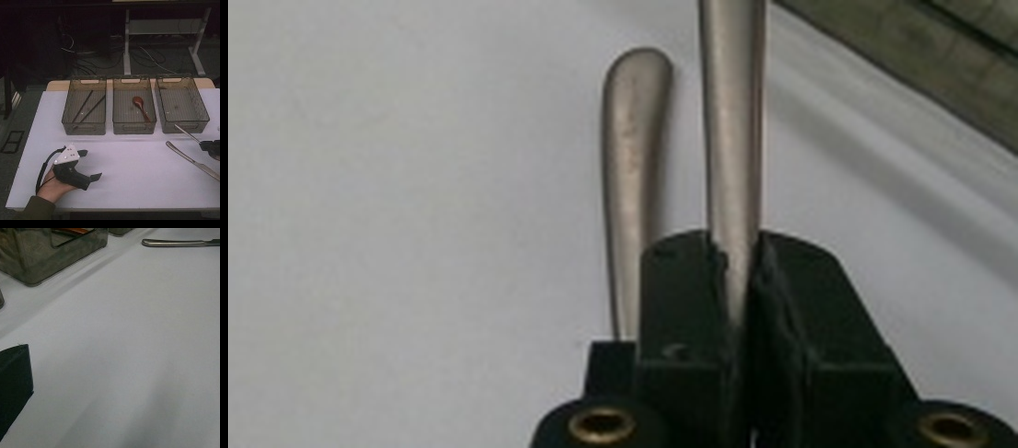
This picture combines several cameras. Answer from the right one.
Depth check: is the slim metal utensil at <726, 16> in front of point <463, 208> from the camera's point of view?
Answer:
Yes
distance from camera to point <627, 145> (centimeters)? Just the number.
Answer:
20.7
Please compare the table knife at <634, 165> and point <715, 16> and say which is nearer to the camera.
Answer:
point <715, 16>
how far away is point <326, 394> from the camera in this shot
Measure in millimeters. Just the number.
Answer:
192
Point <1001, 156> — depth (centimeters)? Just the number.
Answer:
19.8
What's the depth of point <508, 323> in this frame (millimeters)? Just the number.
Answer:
194
